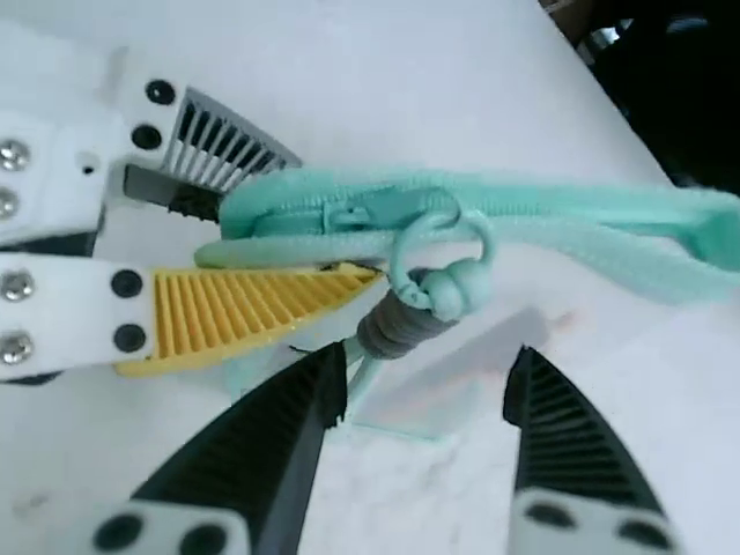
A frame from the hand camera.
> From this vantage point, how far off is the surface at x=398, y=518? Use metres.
About 0.295 meters
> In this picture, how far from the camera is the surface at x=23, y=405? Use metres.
About 0.254 meters
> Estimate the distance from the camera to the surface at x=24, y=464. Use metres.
About 0.247 meters
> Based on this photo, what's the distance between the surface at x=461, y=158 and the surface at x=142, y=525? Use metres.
About 0.356 meters
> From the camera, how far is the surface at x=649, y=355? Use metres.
About 0.389 meters
